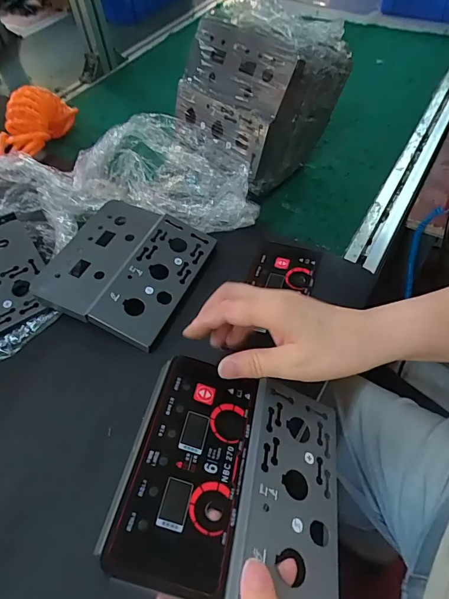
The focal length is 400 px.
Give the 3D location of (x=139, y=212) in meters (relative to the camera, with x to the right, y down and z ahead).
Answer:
(-0.102, -0.103, 0.474)

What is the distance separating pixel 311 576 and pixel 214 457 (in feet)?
0.300

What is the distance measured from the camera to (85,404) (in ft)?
1.199

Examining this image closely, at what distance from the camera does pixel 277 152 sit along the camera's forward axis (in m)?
0.499

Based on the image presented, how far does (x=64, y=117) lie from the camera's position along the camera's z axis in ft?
2.117

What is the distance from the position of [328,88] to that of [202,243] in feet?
0.865

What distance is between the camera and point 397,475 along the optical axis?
1.624ft

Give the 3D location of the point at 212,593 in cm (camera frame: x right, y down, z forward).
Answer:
(-0.7, 16.4, 22.1)

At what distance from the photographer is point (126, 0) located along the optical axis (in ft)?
3.075

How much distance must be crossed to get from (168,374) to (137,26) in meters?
1.019

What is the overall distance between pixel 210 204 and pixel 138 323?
17.3cm

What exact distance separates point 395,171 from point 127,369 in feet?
1.492

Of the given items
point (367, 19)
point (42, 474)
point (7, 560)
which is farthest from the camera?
point (367, 19)

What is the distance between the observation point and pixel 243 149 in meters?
0.493

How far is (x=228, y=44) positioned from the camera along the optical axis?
0.471 m

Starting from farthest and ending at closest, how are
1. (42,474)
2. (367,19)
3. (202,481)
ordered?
1. (367,19)
2. (42,474)
3. (202,481)

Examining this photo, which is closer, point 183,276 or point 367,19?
point 183,276

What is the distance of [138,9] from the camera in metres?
0.958

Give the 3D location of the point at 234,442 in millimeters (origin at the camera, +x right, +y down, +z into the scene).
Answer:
(7, 102, 283)

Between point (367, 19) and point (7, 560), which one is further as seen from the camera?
point (367, 19)

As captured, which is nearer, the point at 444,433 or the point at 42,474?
the point at 42,474

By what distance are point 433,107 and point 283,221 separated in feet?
1.287

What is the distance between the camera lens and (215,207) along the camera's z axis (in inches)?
18.57
